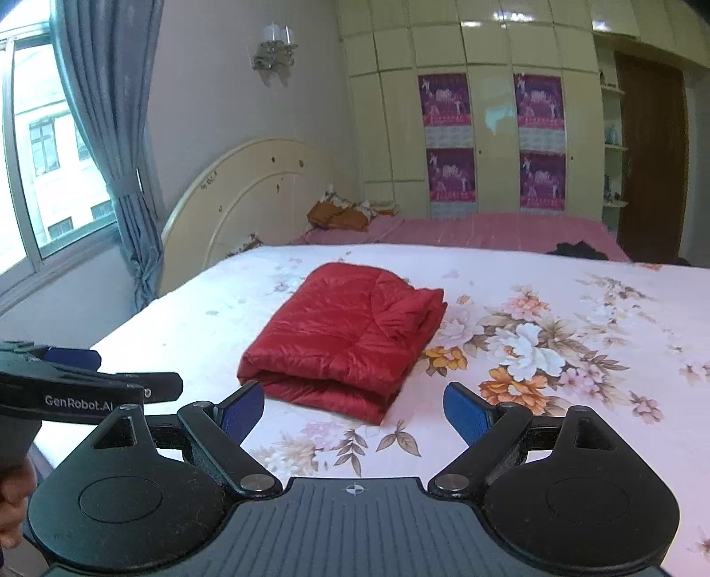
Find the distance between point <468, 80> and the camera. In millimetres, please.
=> 1924mm
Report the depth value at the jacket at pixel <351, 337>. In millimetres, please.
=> 445mm
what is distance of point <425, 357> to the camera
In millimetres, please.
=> 471mm
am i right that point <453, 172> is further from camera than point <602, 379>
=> Yes
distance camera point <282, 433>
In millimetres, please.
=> 366mm
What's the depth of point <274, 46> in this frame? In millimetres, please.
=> 1347mm
